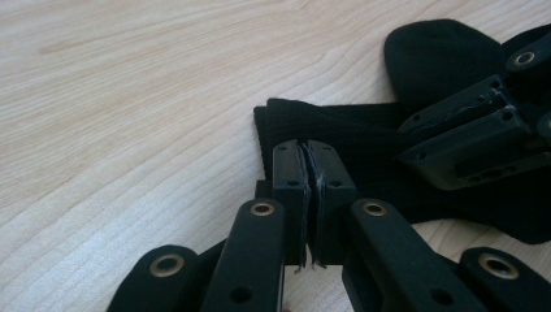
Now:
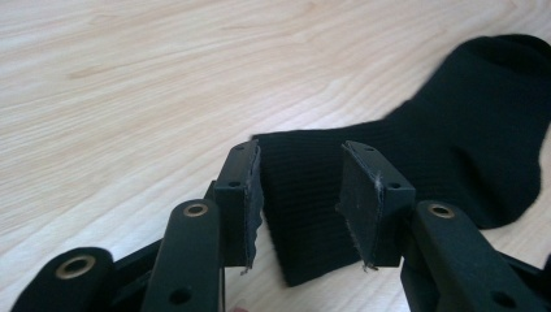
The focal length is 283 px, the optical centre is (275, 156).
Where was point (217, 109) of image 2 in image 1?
[205, 84]
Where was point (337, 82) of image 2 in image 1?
[334, 51]
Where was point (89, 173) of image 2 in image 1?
[66, 156]
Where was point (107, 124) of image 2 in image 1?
[84, 102]
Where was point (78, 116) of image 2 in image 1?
[52, 94]
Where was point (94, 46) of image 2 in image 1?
[66, 17]
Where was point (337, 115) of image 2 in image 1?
[335, 86]
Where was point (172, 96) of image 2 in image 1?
[155, 71]
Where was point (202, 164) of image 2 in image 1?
[189, 143]
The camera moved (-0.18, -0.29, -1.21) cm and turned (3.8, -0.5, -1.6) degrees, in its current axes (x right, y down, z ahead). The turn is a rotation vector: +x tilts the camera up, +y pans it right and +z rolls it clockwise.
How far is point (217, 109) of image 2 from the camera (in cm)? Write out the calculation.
In image 1: (205, 84)
Lens distortion: small
With the camera's turn undone = (205, 84) rotated by (-3.8, 0.5, 1.6) degrees = (210, 102)
Disparity in x = 210 - 217 = -7 px, too small to triangulate
Depth by eye ≈ 18.4 cm
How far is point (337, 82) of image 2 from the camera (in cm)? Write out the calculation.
In image 1: (334, 51)
Lens distortion: small
With the camera's turn undone = (334, 51) rotated by (-3.8, 0.5, 1.6) degrees = (338, 73)
Disparity in y = 73 - 82 = -9 px, too small to triangulate
Depth by eye ≈ 21.1 cm
